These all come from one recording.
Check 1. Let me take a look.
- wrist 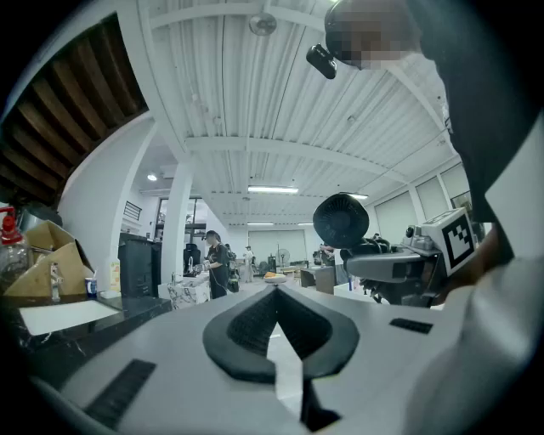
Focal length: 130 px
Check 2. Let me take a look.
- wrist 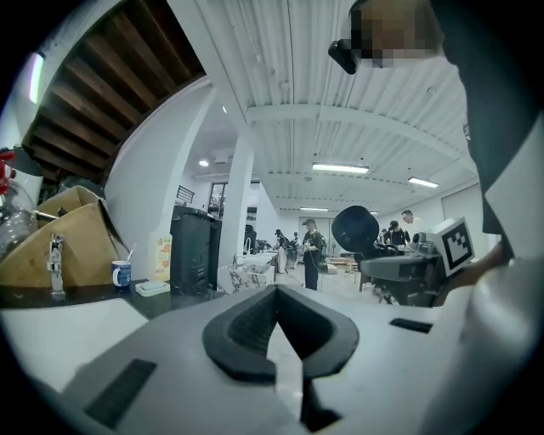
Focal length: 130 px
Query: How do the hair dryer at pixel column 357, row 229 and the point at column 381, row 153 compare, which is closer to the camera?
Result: hair dryer at pixel column 357, row 229
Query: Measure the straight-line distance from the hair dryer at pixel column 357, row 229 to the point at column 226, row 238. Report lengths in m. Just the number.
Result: 1.53
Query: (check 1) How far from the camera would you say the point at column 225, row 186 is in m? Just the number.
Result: 3.31
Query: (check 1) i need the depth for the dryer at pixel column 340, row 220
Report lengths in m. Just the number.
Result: 0.16
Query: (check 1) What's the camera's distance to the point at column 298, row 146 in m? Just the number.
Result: 2.06
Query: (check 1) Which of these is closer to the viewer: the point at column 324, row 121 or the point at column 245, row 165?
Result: point at column 324, row 121
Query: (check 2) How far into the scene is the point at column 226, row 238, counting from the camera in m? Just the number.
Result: 1.52
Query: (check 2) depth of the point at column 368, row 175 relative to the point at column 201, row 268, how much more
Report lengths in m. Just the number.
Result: 1.71
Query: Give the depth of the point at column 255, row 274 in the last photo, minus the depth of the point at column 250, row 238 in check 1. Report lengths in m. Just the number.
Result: -4.19
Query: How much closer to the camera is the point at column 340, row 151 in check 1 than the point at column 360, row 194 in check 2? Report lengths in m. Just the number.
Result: 1.74
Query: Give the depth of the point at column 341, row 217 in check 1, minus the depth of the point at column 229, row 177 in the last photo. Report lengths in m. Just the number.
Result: -1.53
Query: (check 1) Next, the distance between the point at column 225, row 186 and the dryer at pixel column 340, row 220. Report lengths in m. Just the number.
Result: 3.55
